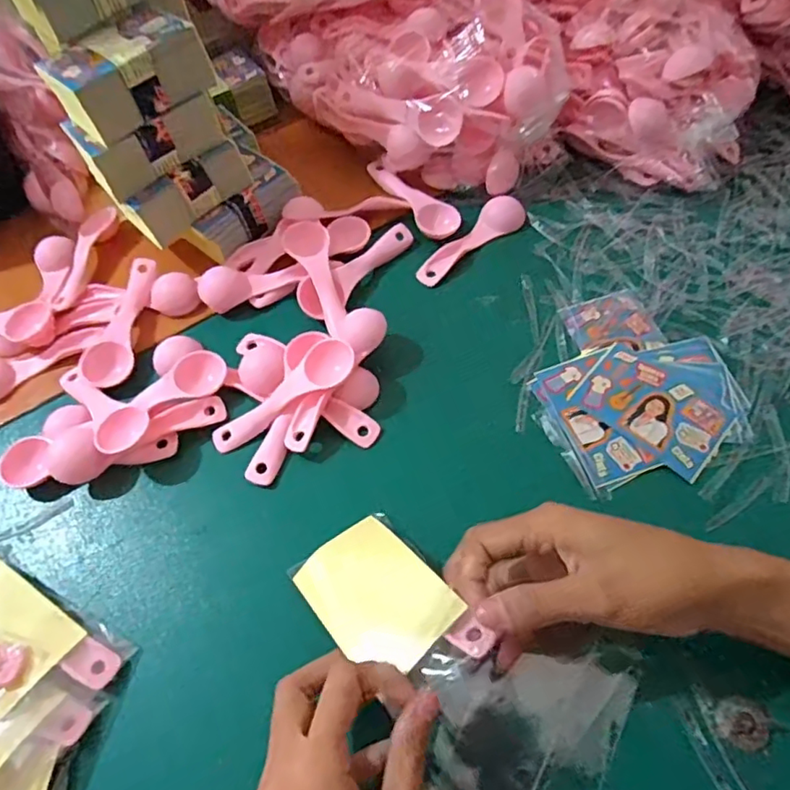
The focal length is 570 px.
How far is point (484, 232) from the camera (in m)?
0.46
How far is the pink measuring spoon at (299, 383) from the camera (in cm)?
39.2
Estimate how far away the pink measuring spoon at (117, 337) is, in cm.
43.4
